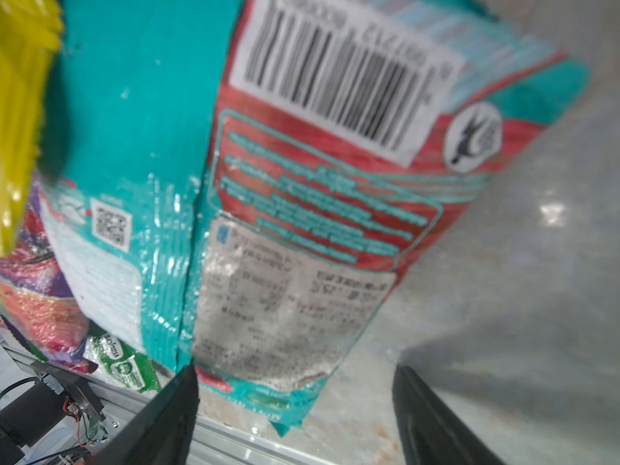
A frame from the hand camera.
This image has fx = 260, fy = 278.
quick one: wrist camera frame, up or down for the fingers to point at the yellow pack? Up.
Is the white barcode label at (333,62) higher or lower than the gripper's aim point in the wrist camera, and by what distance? Up by 9.2 centimetres.
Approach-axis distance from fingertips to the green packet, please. 7.0 centimetres.
